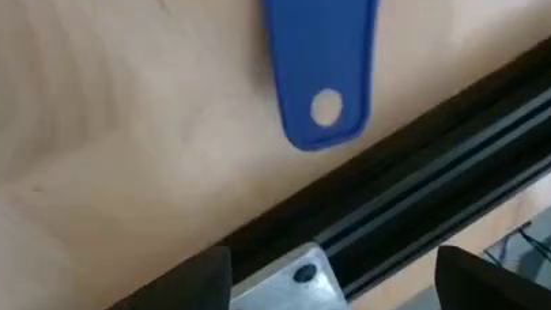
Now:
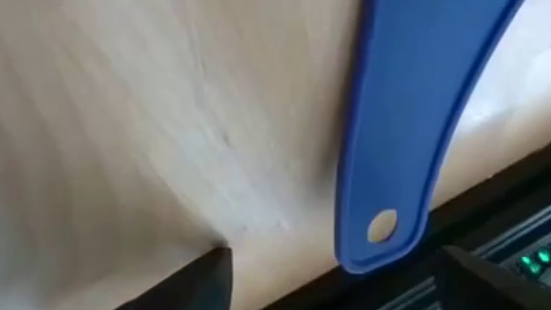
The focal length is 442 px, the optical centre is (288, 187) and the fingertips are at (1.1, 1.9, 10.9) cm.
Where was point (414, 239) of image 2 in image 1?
[364, 123]
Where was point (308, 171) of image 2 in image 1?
[246, 53]
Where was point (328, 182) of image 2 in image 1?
[266, 67]
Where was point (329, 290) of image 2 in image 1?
[306, 197]
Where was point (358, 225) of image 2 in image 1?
[299, 102]
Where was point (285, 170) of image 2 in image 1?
[223, 45]
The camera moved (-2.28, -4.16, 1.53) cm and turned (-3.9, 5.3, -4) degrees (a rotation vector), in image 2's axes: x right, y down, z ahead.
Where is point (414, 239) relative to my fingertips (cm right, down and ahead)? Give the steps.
Same point in image 1: (364, 123)
Lens distortion: small
With the camera's turn undone = (364, 123) rotated by (3.9, -5.3, 4) degrees = (328, 97)
Disparity in y = 97 - 239 = -142 px
Pixels from centre = 97 - 187 = -90 px
Depth = (focal length · move down - pixels from centre · move ahead) / disparity = (442 · (-4.16) - (-90) · 1.53) / (-142) = (-1838.72 - (-137.7)) / (-142) = -1701.02 / (-142) = 12.0 cm
Right of the camera = (x - centre x) · depth / focal length = (414 - 288) · 12.0 / 442 = 3.4 cm
Down from the camera = (y - centre y) · depth / focal length = (239 - 187) · 12.0 / 442 = 1.4 cm
From the fingertips = (right, down, depth) - fingertips = (3.4, 1.4, 12.0) - (1.1, 1.9, 10.9) = (2.3, -0.5, 1.1) cm
Between the fingers? maybe
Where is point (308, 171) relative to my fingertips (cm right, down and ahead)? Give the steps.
Same point in image 1: (246, 53)
Lens distortion: small
With the camera's turn undone = (246, 53) rotated by (3.9, -5.3, 4) degrees = (214, 13)
Disparity in y = 13 - 171 = -158 px
Pixels from centre = 13 - 187 = -174 px
Depth = (focal length · move down - pixels from centre · move ahead) / disparity = (442 · (-4.16) - (-174) · 1.53) / (-158) = (-1838.72 - (-266.22)) / (-158) = -1572.5 / (-158) = 10.0 cm
Right of the camera = (x - centre x) · depth / focal length = (308 - 288) · 10.0 / 442 = 0.5 cm
Down from the camera = (y - centre y) · depth / focal length = (171 - 187) · 10.0 / 442 = -0.4 cm
From the fingertips = (right, down, depth) - fingertips = (0.5, -0.4, 10.0) - (1.1, 1.9, 10.9) = (-0.6, -2.3, -0.9) cm
Between the fingers? no
